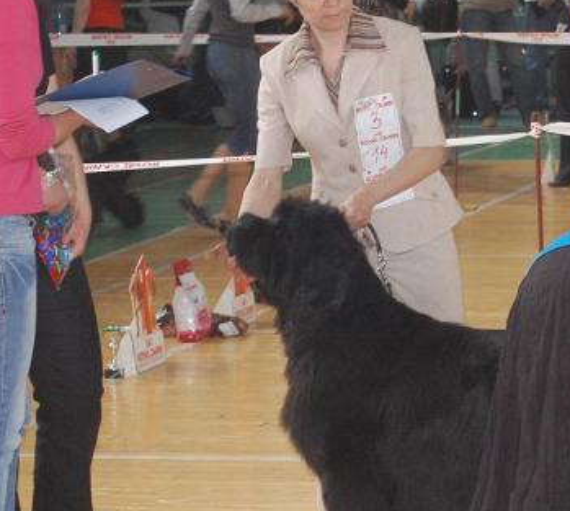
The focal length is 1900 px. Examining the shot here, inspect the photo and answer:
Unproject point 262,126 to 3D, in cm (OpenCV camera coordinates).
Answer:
(-6, -32, 470)

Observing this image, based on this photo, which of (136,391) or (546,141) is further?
(546,141)

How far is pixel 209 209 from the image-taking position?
1159cm

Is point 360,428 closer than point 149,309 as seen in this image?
Yes

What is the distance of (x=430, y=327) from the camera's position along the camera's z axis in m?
4.30

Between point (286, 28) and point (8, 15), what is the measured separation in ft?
29.7

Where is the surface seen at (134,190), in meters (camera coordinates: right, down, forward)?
(-1.03, -0.45, 13.06)

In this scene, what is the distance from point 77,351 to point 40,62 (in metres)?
0.85

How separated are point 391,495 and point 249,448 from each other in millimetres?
1860

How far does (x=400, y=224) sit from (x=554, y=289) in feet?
2.90

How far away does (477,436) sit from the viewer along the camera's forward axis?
419cm

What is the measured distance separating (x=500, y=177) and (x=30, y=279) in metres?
9.73

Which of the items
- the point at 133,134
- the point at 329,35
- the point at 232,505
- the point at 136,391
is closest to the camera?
the point at 329,35

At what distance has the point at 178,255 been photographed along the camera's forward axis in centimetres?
1019

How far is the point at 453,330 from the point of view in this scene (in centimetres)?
429

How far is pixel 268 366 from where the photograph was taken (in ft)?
24.5

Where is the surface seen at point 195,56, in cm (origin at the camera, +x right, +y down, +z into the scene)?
(-69, -152, 1452)

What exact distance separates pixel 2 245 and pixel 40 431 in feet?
2.60

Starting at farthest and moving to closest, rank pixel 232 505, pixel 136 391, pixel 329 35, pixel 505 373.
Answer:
pixel 136 391 > pixel 232 505 > pixel 329 35 > pixel 505 373

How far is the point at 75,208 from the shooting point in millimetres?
4243

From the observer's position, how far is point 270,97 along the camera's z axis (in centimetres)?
466

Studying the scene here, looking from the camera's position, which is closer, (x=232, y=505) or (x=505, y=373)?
(x=505, y=373)

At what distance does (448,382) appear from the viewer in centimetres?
422
